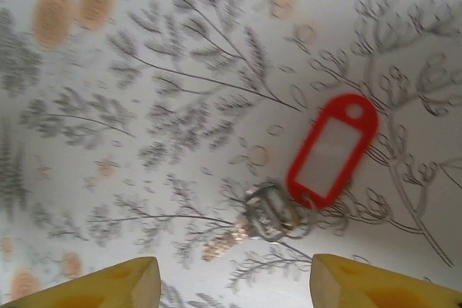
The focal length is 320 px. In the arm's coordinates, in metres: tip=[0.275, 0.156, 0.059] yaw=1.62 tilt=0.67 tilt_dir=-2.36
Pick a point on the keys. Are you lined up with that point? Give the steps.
Keys: pixel (266, 214)
Where the gripper would land if lowered straight down: (288, 235)
Gap right in the image ≈ -0.010 m
Gap up in the image ≈ 0.008 m
Image right, in the arm's axes = (cos(yaw), sin(yaw)) = (cos(1.62), sin(1.62)) = (-0.049, 0.999)
Image up, in the arm's axes = (-sin(yaw), cos(yaw)) = (-0.999, -0.049)
Move = gap right × image right + gap up × image up = -0.010 × (-0.049, 0.999) + 0.008 × (-0.999, -0.049) = (-0.008, -0.010) m
Goal = tip + move = (0.275, 0.156) + (-0.008, -0.010) = (0.267, 0.146) m
Distance to move = √((-0.008)² + (-0.010)²) = 0.013 m
Lined up (within 0.02 m)? 0.013 < 0.02, so yes
